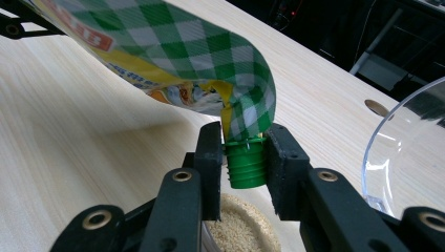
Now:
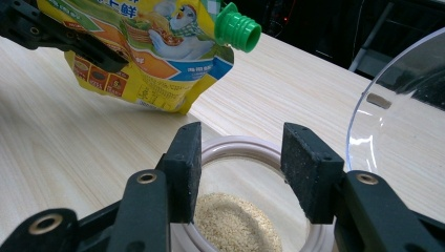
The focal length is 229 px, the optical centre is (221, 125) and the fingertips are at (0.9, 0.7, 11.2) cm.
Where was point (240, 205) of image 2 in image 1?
[244, 207]
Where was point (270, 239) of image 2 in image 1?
[271, 244]
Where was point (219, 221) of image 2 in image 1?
[225, 224]
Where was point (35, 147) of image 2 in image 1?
[35, 127]
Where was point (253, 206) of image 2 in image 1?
[256, 209]
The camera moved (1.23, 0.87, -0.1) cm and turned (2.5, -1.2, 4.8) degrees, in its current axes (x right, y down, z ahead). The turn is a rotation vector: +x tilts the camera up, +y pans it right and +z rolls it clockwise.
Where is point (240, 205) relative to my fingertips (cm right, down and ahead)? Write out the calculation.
Same point in image 1: (244, 207)
Lens distortion: small
With the camera's turn undone = (244, 207) rotated by (-2.5, 1.2, -4.8) degrees = (257, 216)
Parallax in x = 257 - 240 = 17 px
Pixels from centre = 257 - 221 = 36 px
Depth = (focal length * move right - pixels from centre * move ahead) / parallax = (229 * 1.23 - 36 * (-0.1)) / 17 = (281.67 - (-3.6)) / 17 = 285.27 / 17 = 16.8 cm
Right of the camera = (x - centre x) * depth / focal length = (240 - 221) * 16.8 / 229 = 1.4 cm
Down from the camera = (y - centre y) * depth / focal length = (205 - 125) * 16.8 / 229 = 5.9 cm
Offset = (right, down, depth) - fingertips = (1.4, 5.9, 16.8) - (0.9, 0.7, 11.2) = (0.5, 5.2, 5.6) cm
Between the fingers? no
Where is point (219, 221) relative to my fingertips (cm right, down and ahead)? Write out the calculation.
Same point in image 1: (225, 224)
Lens distortion: small
With the camera's turn undone = (225, 224) rotated by (-2.5, 1.2, -4.8) degrees = (239, 235)
Parallax in x = 239 - 219 = 20 px
Pixels from centre = 239 - 221 = 18 px
Depth = (focal length * move right - pixels from centre * move ahead) / parallax = (229 * 1.23 - 18 * (-0.1)) / 20 = (281.67 - (-1.8)) / 20 = 283.47 / 20 = 14.2 cm
Right of the camera = (x - centre x) * depth / focal length = (219 - 221) * 14.2 / 229 = -0.1 cm
Down from the camera = (y - centre y) * depth / focal length = (221 - 125) * 14.2 / 229 = 6.0 cm
Offset = (right, down, depth) - fingertips = (-0.1, 6.0, 14.2) - (0.9, 0.7, 11.2) = (-1.0, 5.3, 3.0) cm
Between the fingers? no
